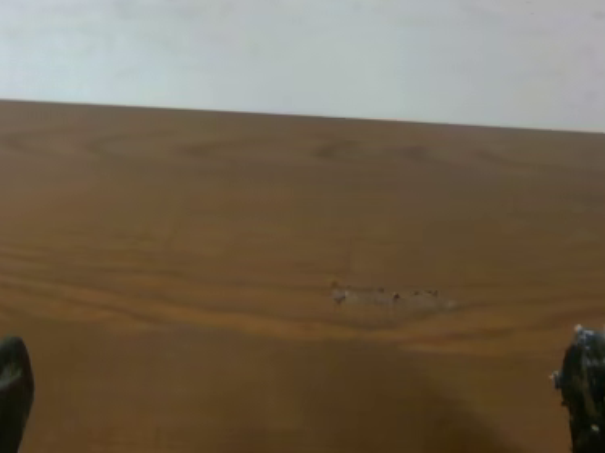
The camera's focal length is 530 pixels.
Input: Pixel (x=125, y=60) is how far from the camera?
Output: 58.0 cm.
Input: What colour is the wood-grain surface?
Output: The wood-grain surface is brown.
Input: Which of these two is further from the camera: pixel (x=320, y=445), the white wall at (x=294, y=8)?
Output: The white wall at (x=294, y=8).
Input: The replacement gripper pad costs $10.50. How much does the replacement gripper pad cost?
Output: The replacement gripper pad costs $10.50.
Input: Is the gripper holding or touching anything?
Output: No, the gripper doesn't appear to be holding or touching anything.
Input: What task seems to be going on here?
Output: No clear task can be made out, as the view shows only a mostly bare surface and the gripper's fingertips.
